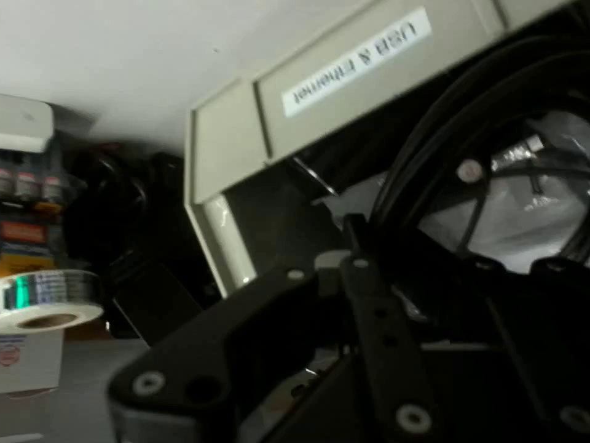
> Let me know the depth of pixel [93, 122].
0.287 m
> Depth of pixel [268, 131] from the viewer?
0.205 m
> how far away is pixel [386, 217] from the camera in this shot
0.155 m
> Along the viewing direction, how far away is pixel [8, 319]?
0.251 m
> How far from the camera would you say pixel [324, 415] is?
0.078 m
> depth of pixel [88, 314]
0.279 m
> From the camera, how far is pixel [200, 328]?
0.098 m
